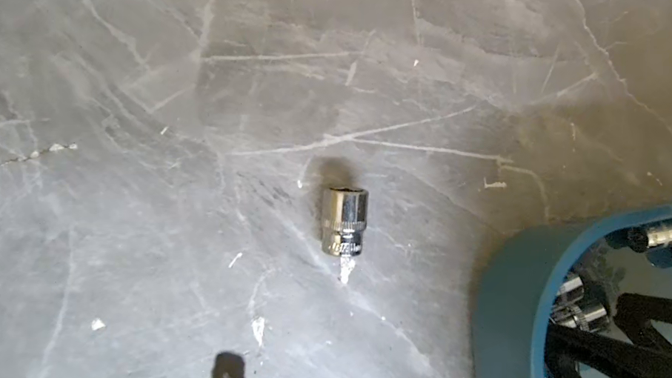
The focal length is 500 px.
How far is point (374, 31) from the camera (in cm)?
23.3
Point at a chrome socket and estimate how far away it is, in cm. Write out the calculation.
Position in the image: (344, 221)
Endpoints: (343, 256), (345, 188)
Apparent span = √((345 - 343)² + (256 - 188)²) = 68 px
Real span ≈ 2.7 cm
Depth = focal length × real span / apparent span = 500 × 2.7 / 68 = 19.9 cm
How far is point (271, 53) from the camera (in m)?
0.22
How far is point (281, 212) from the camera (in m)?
0.21
